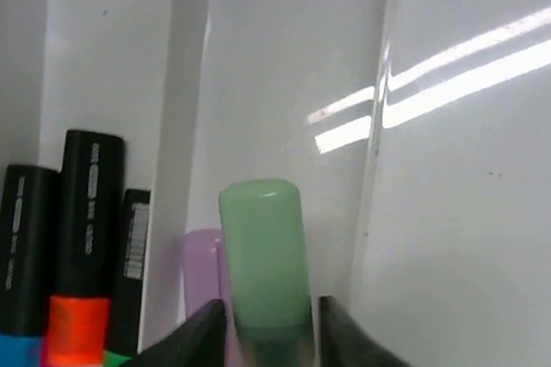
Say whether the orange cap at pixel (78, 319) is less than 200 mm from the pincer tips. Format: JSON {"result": true}
